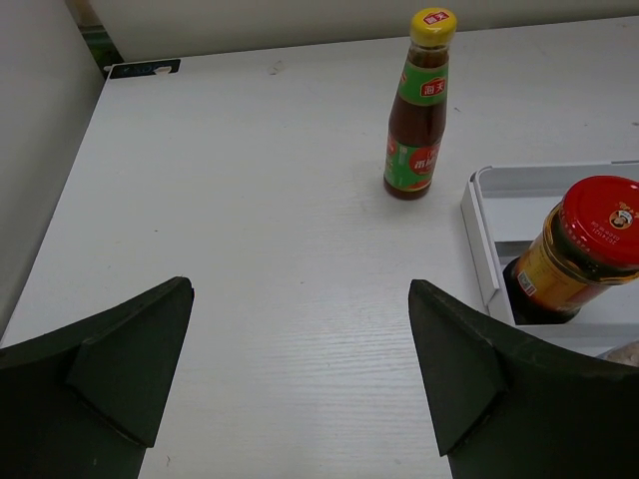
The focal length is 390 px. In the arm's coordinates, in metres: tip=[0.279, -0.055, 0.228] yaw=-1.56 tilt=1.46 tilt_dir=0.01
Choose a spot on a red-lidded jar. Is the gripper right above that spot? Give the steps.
Red-lidded jar: at (584, 253)
Spot straight below the gripper: (321, 402)
Gap right in the image ≈ 0.170 m
Gap up in the image ≈ 0.057 m
Image right, in the arm's axes = (cos(yaw), sin(yaw)) = (cos(-1.56), sin(-1.56)) = (0.011, -1.000)
Image up, in the arm's axes = (-sin(yaw), cos(yaw)) = (1.000, 0.011)
Move = gap right * image right + gap up * image up = 0.170 * (0.011, -1.000) + 0.057 * (1.000, 0.011) = (0.059, -0.169) m
Target = tip + move = (0.279, -0.055) + (0.059, -0.169) = (0.338, -0.224) m
Length of the move = sqrt(0.059^2 + (-0.169)^2) = 0.179 m
Lined up (within 0.02 m)? 0.179 >= 0.02, so no
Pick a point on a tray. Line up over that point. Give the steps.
Tray: at (506, 204)
Spot straight below the gripper: (321, 402)
Gap right in the image ≈ 0.198 m
Gap up in the image ≈ 0.191 m
Image right, in the arm's axes = (cos(yaw), sin(yaw)) = (cos(-1.56), sin(-1.56)) = (0.011, -1.000)
Image up, in the arm's axes = (-sin(yaw), cos(yaw)) = (1.000, 0.011)
Move = gap right * image right + gap up * image up = 0.198 * (0.011, -1.000) + 0.191 * (1.000, 0.011) = (0.193, -0.196) m
Target = tip + move = (0.279, -0.055) + (0.193, -0.196) = (0.472, -0.251) m
Length of the move = sqrt(0.193^2 + (-0.196)^2) = 0.275 m
Lined up before the move (within 0.02 m)? 0.275 >= 0.02, so no
